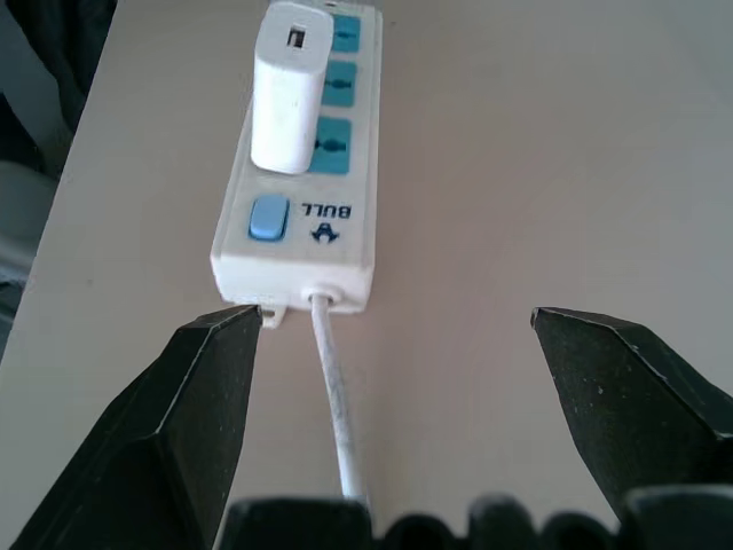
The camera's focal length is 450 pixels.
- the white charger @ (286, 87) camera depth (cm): 14.6
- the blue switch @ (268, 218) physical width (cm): 1.3
